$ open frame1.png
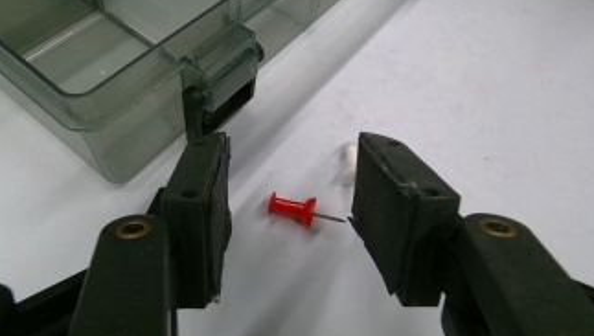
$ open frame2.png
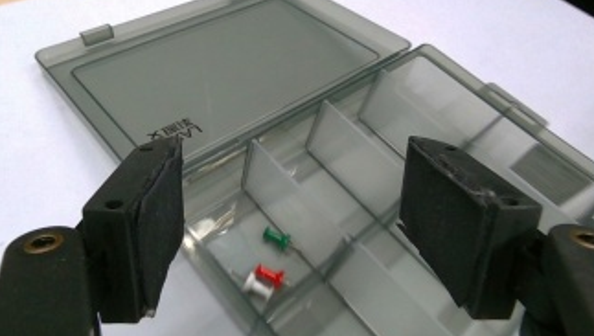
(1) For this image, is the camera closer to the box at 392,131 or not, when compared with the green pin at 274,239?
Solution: No
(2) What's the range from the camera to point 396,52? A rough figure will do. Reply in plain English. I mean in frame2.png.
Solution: Looks like 10 in.
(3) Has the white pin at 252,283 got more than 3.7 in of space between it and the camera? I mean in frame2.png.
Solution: Yes
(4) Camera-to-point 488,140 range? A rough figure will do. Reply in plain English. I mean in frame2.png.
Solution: I'd say 10 in.
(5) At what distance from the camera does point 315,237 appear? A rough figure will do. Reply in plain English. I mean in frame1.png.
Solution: 5 in, roughly.
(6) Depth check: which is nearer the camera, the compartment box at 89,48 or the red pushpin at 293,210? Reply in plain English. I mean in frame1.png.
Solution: The red pushpin is in front.
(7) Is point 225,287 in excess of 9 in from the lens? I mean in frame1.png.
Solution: No
